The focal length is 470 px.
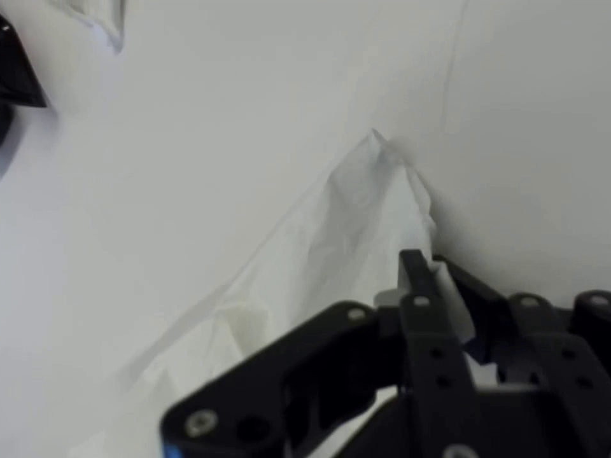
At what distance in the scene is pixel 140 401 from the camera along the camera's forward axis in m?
0.257

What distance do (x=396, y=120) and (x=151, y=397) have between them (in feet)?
0.620

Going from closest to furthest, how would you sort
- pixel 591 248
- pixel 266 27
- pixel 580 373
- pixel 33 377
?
pixel 580 373, pixel 591 248, pixel 266 27, pixel 33 377

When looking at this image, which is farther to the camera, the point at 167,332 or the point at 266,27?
the point at 167,332

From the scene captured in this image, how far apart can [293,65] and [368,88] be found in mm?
39

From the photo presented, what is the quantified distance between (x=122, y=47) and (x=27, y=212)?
0.415 feet

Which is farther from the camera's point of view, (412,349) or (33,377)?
(33,377)

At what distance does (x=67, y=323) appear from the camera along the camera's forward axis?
0.957ft

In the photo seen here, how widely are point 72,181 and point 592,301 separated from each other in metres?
0.274

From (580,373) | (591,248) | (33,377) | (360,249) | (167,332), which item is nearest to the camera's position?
(580,373)

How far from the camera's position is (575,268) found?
15.1 centimetres

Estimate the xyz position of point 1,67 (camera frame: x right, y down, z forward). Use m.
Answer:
(-0.172, -0.092, 0.281)

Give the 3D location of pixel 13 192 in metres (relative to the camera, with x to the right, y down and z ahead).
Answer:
(-0.187, -0.024, 0.316)

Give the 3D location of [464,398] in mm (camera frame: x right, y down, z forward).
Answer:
(29, 30, 81)

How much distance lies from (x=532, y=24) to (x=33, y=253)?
30.4 cm

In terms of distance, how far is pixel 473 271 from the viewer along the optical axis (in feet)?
0.552

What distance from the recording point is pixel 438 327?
10.9cm

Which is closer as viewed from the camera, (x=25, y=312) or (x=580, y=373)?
(x=580, y=373)

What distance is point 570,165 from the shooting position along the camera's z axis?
0.495ft

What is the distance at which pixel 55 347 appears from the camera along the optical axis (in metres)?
0.299

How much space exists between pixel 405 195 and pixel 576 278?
6.6 cm

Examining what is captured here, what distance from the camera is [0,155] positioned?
32.3 cm

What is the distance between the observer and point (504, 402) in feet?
0.291
